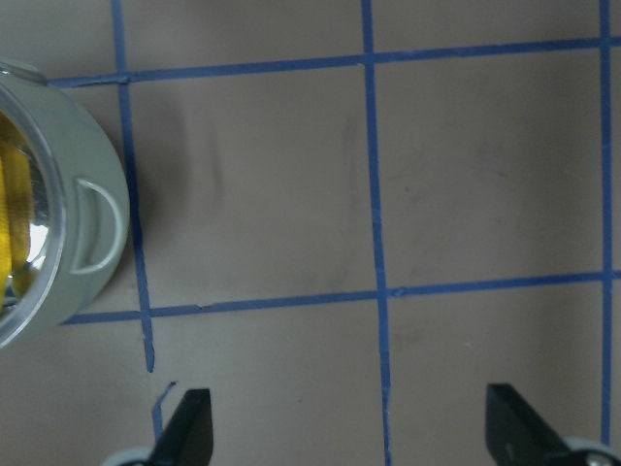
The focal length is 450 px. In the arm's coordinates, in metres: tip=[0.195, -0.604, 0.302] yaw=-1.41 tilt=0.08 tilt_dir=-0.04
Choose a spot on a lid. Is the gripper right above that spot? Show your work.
Lid: at (24, 218)
Spot straight below the gripper: (321, 278)
Error right in the image ≈ -0.241 m
Error up in the image ≈ 0.067 m
Image right, in the arm's axes = (cos(yaw), sin(yaw)) = (cos(-1.41), sin(-1.41)) = (0.160, -0.987)
Image up, in the arm's axes = (-sin(yaw), cos(yaw)) = (0.987, 0.160)
Move = error right · image right + error up · image up = -0.241 · (0.160, -0.987) + 0.067 · (0.987, 0.160) = (0.028, 0.249) m
New position = tip + move = (0.195, -0.604) + (0.028, 0.249) = (0.223, -0.355) m
Distance to move = √(0.028² + 0.249²) = 0.251 m
Lined up (within 0.02 m)? 0.251 ≥ 0.02, so no
